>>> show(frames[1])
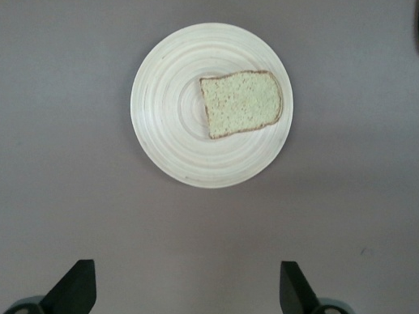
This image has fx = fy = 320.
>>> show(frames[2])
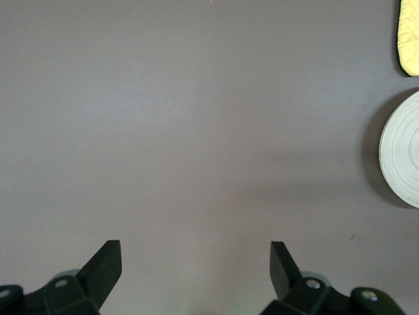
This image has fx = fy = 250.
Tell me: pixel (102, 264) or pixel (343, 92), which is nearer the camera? In the depth comparison of pixel (102, 264) and pixel (343, 92), the closer one is pixel (102, 264).
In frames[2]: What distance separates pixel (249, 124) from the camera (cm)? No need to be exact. The range from the camera to pixel (249, 124) is 62cm.
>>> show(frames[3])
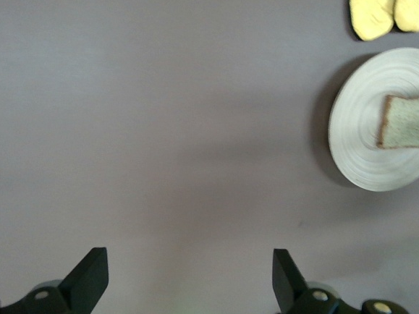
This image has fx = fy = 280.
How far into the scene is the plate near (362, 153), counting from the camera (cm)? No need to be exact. The range from the camera to the plate near (362, 153) is 62cm.
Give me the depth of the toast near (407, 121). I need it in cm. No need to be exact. The photo places the toast near (407, 121) at a depth of 60cm.
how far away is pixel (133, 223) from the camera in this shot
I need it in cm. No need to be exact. The z-distance from the camera to pixel (133, 223) is 58cm.
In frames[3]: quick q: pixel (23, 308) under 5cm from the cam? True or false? False
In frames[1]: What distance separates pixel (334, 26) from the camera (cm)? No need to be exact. The distance from the camera to pixel (334, 26) is 61cm.
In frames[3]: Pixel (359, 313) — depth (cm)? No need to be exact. The distance from the camera to pixel (359, 313) is 10cm.
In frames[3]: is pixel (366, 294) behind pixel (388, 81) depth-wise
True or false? True
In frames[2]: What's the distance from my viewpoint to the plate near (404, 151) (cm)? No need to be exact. The estimated depth of the plate near (404, 151) from the camera is 61cm.
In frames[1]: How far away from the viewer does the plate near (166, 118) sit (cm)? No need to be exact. Relative to the camera, the plate near (166, 118) sits at a depth of 61cm.
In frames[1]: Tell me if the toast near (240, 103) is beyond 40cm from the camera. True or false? True
